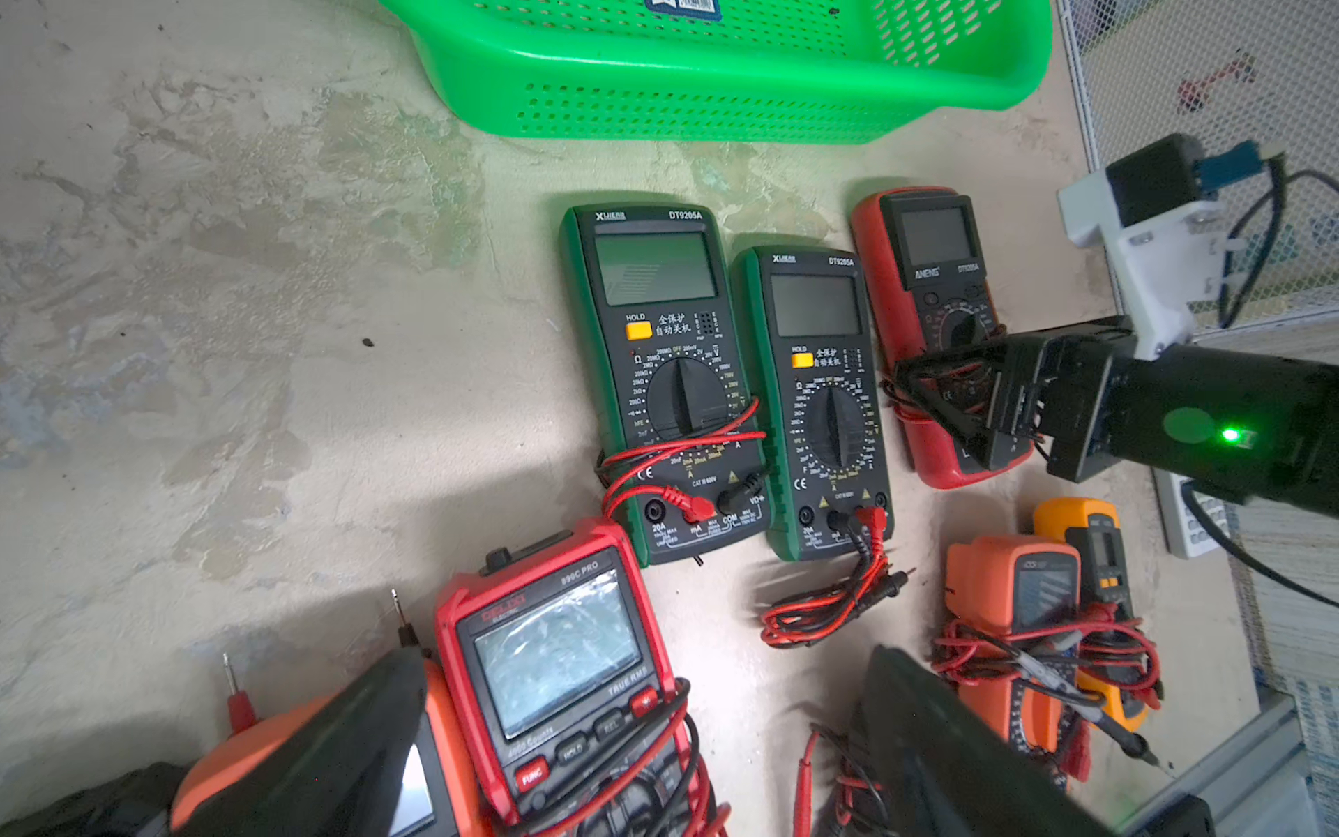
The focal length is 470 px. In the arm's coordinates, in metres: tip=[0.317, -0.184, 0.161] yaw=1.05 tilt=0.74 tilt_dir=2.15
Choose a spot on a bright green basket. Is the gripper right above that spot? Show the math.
Bright green basket: at (802, 71)
Where the gripper would land: (560, 591)
Gap right in the image ≈ 0.089 m
Gap up in the image ≈ 0.206 m
Image right, in the arm's axes = (cos(yaw), sin(yaw)) = (cos(1.05), sin(1.05)) = (0.498, 0.867)
Image up, in the arm's axes = (-sin(yaw), cos(yaw)) = (-0.867, 0.498)
Move = gap right × image right + gap up × image up = 0.089 × (0.498, 0.867) + 0.206 × (-0.867, 0.498) = (-0.134, 0.180) m
Goal = tip + move = (0.317, -0.184) + (-0.134, 0.180) = (0.183, -0.004) m
Distance to move = √((-0.134)² + 0.180²) = 0.224 m
Lined up (within 0.02 m)? 0.224 ≥ 0.02, so no
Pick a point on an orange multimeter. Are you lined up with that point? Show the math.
Orange multimeter: at (1011, 577)
Where the gripper would land: (560, 591)
Gap right in the image ≈ 0.263 m
Gap up in the image ≈ -0.010 m (measured in the arm's xy plane; from this camera angle, the point appears above the landing spot)
Image right, in the arm's axes = (cos(yaw), sin(yaw)) = (cos(1.05), sin(1.05)) = (0.498, 0.867)
Image up, in the arm's axes = (-sin(yaw), cos(yaw)) = (-0.867, 0.498)
Move = gap right × image right + gap up × image up = 0.263 × (0.498, 0.867) + (-0.010) × (-0.867, 0.498) = (0.140, 0.223) m
Goal = tip + move = (0.317, -0.184) + (0.140, 0.223) = (0.457, 0.039) m
Distance to move = √(0.140² + 0.223²) = 0.263 m
Lined up (within 0.02 m)? 0.263 ≥ 0.02, so no
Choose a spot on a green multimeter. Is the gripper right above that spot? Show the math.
Green multimeter: at (802, 300)
Where the gripper would land: (560, 591)
Gap right in the image ≈ 0.137 m
Gap up in the image ≈ 0.137 m
Image right, in the arm's axes = (cos(yaw), sin(yaw)) = (cos(1.05), sin(1.05)) = (0.498, 0.867)
Image up, in the arm's axes = (-sin(yaw), cos(yaw)) = (-0.867, 0.498)
Move = gap right × image right + gap up × image up = 0.137 × (0.498, 0.867) + 0.137 × (-0.867, 0.498) = (-0.051, 0.187) m
Goal = tip + move = (0.317, -0.184) + (-0.051, 0.187) = (0.266, 0.003) m
Distance to move = √((-0.051)² + 0.187²) = 0.194 m
Lined up (within 0.02 m)? 0.194 ≥ 0.02, so no
